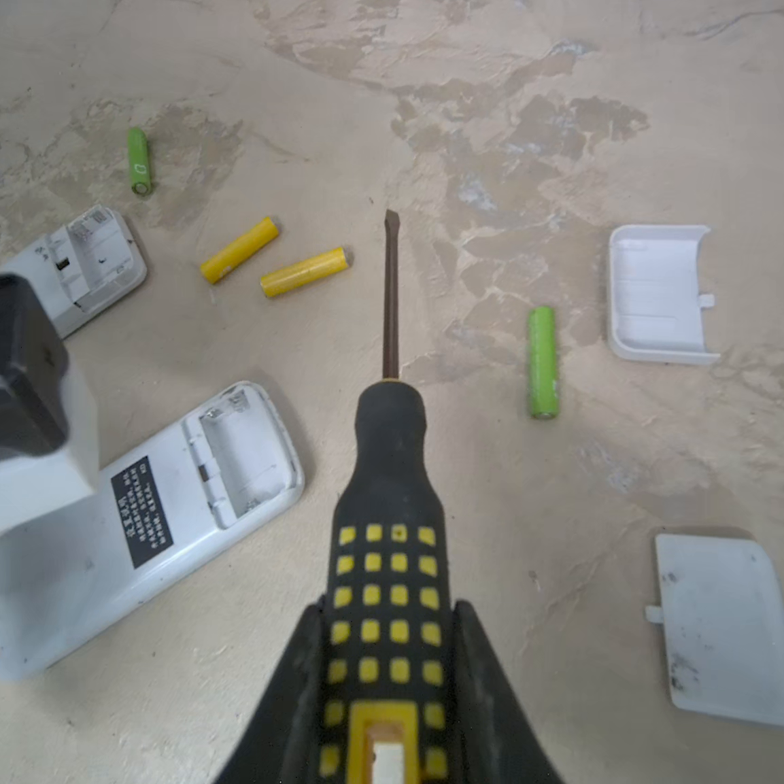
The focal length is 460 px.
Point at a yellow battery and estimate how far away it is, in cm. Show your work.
Location: (262, 234)
Edges: (205, 276), (274, 224)
Size in the image = √((274 - 205)² + (276 - 224)²) = 86 px
True size ≈ 4.3 cm
Distance from the camera = focal length · true size / size in the image = 460 · 4.3 / 86 = 23.0 cm
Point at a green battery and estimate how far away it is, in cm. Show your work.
Location: (543, 375)
Edges: (541, 307), (544, 419)
Size in the image = √((544 - 541)² + (419 - 307)²) = 112 px
True size ≈ 4.4 cm
Distance from the camera = focal length · true size / size in the image = 460 · 4.4 / 112 = 18.1 cm
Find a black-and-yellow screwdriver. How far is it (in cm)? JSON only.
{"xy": [389, 707], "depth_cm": 6.6}
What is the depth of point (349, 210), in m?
0.238
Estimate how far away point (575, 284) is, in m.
0.201
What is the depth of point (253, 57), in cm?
29.7
